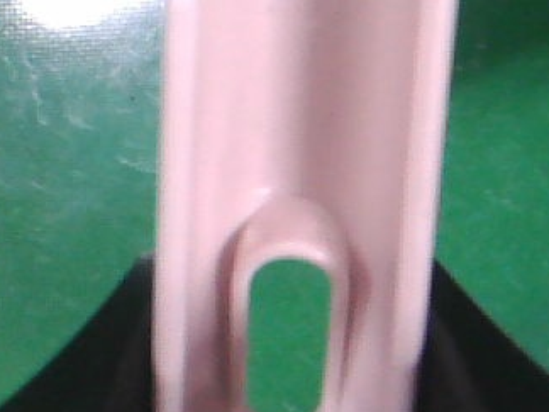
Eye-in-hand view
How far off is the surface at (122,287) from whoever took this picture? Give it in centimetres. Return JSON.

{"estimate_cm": 10.3}

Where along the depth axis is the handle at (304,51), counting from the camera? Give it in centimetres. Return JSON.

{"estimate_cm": 11.4}

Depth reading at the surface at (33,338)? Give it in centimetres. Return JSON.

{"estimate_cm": 22.3}

